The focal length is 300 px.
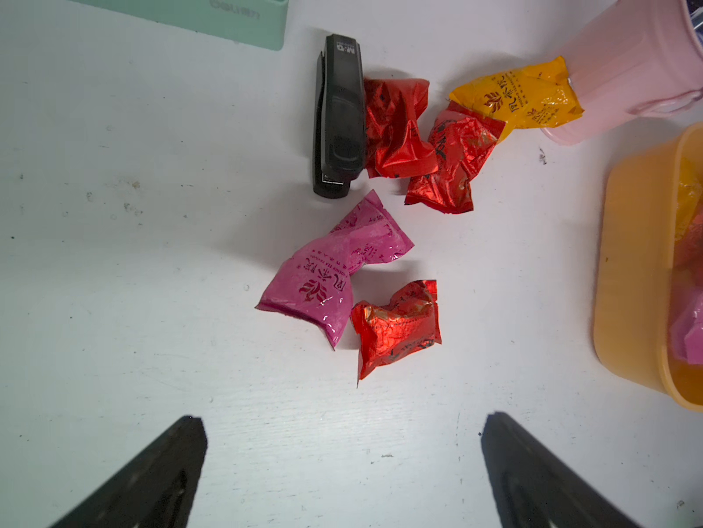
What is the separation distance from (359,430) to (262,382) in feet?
0.286

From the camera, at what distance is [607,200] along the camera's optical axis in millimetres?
324

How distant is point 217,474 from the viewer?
0.208m

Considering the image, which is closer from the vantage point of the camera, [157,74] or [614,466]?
[157,74]

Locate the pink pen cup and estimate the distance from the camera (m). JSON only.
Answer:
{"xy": [640, 73], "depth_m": 0.224}

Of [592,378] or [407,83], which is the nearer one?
[407,83]

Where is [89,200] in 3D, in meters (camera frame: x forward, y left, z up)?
(0.190, 0.172, 0.039)

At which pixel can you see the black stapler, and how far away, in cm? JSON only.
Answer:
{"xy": [338, 114], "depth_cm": 19.8}

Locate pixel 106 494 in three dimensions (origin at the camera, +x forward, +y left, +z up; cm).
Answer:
(6.3, 5.3, -4.7)

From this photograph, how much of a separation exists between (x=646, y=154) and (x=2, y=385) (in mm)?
549

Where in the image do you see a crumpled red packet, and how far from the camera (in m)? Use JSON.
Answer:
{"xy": [399, 324], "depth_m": 0.200}

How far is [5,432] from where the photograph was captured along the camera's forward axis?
0.575 ft

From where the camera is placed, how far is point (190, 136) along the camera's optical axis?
0.685ft

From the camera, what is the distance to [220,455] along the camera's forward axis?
0.209 metres

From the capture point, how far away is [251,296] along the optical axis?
0.218 metres

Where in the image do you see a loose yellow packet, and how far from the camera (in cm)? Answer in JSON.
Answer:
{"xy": [518, 98], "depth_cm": 24.0}

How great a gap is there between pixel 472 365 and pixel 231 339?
0.209 meters

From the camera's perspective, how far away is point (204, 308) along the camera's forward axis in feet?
0.683

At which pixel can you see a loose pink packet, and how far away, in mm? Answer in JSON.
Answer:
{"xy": [331, 269], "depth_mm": 174}

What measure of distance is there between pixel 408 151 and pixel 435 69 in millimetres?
109

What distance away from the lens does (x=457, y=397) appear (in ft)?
0.874

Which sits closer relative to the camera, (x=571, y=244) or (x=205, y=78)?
(x=205, y=78)
